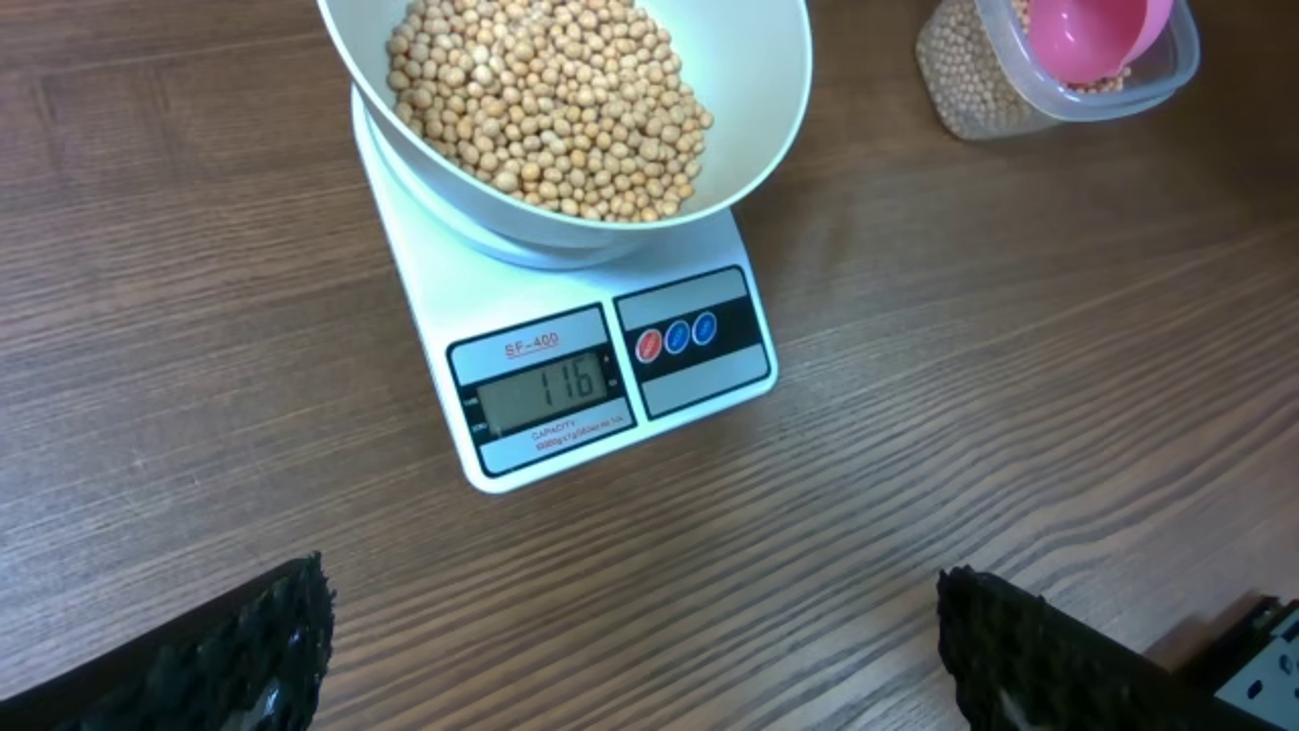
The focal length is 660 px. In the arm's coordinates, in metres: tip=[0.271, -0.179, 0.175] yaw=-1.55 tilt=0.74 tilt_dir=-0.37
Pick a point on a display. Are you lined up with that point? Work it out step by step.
Display: pixel (542, 392)
Where the gripper would land if lowered vertically: (494, 543)
Offset right in the picture ≈ 0.014 m
Offset up in the picture ≈ 0.060 m
Picture right, in the arm's axes = (cos(yaw), sin(yaw)) = (cos(-1.55), sin(-1.55)) = (0.021, -1.000)
Picture up, in the arm's axes = (-sin(yaw), cos(yaw)) = (1.000, 0.021)
Move = offset right * picture right + offset up * picture up = 0.014 * (0.021, -1.000) + 0.060 * (1.000, 0.021) = (0.060, -0.013) m
Goal = tip + move = (0.271, -0.179) + (0.060, -0.013) = (0.331, -0.192) m
Length of the move = sqrt(0.060^2 + (-0.013)^2) = 0.061 m
Lined up (within 0.02 m)? 0.061 >= 0.02, so no
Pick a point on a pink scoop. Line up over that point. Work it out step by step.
Pink scoop: pixel (1088, 33)
Where the gripper would land if lowered vertically: (494, 543)
Offset right in the picture ≈ 0.280 m
Offset up in the picture ≈ 0.261 m
Picture right, in the arm's axes = (cos(yaw), sin(yaw)) = (cos(-1.55), sin(-1.55)) = (0.021, -1.000)
Picture up, in the arm's axes = (-sin(yaw), cos(yaw)) = (1.000, 0.021)
Move = offset right * picture right + offset up * picture up = 0.280 * (0.021, -1.000) + 0.261 * (1.000, 0.021) = (0.267, -0.275) m
Goal = tip + move = (0.271, -0.179) + (0.267, -0.275) = (0.538, -0.454) m
Length of the move = sqrt(0.267^2 + (-0.275)^2) = 0.383 m
Lined up before moving (within 0.02 m)? 0.383 >= 0.02, so no
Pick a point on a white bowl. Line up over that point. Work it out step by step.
White bowl: pixel (741, 39)
Where the gripper would land if lowered vertically: (494, 543)
Offset right in the picture ≈ 0.076 m
Offset up in the picture ≈ 0.199 m
Picture right, in the arm's axes = (cos(yaw), sin(yaw)) = (cos(-1.55), sin(-1.55)) = (0.021, -1.000)
Picture up, in the arm's axes = (-sin(yaw), cos(yaw)) = (1.000, 0.021)
Move = offset right * picture right + offset up * picture up = 0.076 * (0.021, -1.000) + 0.199 * (1.000, 0.021) = (0.201, -0.072) m
Goal = tip + move = (0.271, -0.179) + (0.201, -0.072) = (0.472, -0.251) m
Length of the move = sqrt(0.201^2 + (-0.072)^2) = 0.214 m
Lined up before moving (within 0.02 m)? 0.214 >= 0.02, so no
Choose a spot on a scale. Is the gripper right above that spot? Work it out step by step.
Scale: pixel (597, 346)
Where the gripper would land if lowered vertically: (494, 543)
Offset right in the picture ≈ 0.036 m
Offset up in the picture ≈ 0.081 m
Picture right, in the arm's axes = (cos(yaw), sin(yaw)) = (cos(-1.55), sin(-1.55)) = (0.021, -1.000)
Picture up, in the arm's axes = (-sin(yaw), cos(yaw)) = (1.000, 0.021)
Move = offset right * picture right + offset up * picture up = 0.036 * (0.021, -1.000) + 0.081 * (1.000, 0.021) = (0.082, -0.034) m
Goal = tip + move = (0.271, -0.179) + (0.082, -0.034) = (0.353, -0.213) m
Length of the move = sqrt(0.082^2 + (-0.034)^2) = 0.089 m
Lined up (within 0.02 m)? 0.089 >= 0.02, so no
